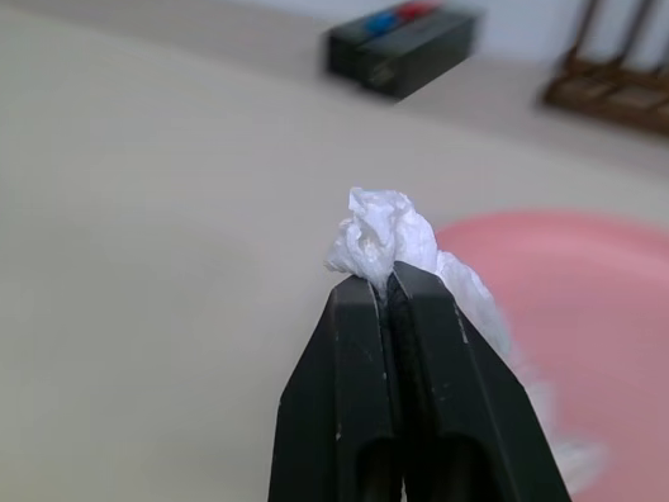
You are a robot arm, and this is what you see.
### Using depth, how far is the surface at (x=416, y=341) from the white crumpled wad near (x=376, y=235)?
1.5 in

### The white crumpled wad near (x=376, y=235): less than 2 in from camera? Reply YES or NO.
NO

### between the surface at (x=414, y=105) and the surface at (x=390, y=221) which is further from camera
The surface at (x=414, y=105)

### Could you estimate how far the surface at (x=416, y=341) is from the camera?
2.7 in

